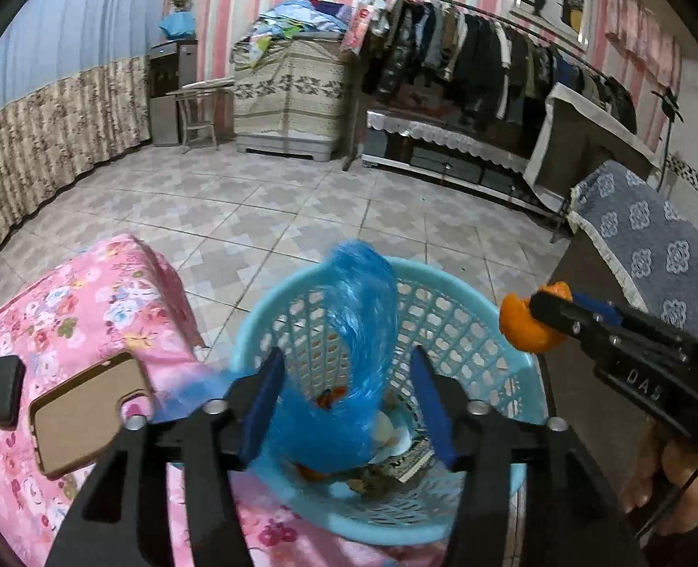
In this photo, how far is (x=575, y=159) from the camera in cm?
124.0

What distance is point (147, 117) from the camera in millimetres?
1847

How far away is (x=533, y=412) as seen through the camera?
18.0 cm

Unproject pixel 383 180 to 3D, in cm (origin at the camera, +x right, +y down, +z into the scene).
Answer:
(22.0, -65.8, 173.1)

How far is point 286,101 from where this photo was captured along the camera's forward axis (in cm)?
155.2

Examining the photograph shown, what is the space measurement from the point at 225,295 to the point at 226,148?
5.417 ft

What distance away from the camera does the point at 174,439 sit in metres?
0.06

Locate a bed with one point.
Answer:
(93, 303)

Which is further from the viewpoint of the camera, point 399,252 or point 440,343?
point 399,252

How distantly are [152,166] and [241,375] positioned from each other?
2245mm

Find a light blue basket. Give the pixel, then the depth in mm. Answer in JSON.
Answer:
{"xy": [461, 312], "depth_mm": 278}

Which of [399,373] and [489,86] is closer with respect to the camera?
[399,373]

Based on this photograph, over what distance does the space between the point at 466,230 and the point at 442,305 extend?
4.203ft

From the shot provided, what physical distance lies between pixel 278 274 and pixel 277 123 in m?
1.27

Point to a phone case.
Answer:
(84, 414)

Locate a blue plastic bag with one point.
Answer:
[360, 322]

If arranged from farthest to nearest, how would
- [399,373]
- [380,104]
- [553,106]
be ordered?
[380,104] > [553,106] > [399,373]

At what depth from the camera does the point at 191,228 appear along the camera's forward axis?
111.2cm

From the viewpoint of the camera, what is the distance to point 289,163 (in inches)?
69.44

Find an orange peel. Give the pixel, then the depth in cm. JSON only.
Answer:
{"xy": [516, 326], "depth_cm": 15.5}

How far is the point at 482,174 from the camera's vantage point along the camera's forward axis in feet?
5.67

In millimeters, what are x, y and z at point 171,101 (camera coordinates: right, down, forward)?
(-1543, -1584, 1734)
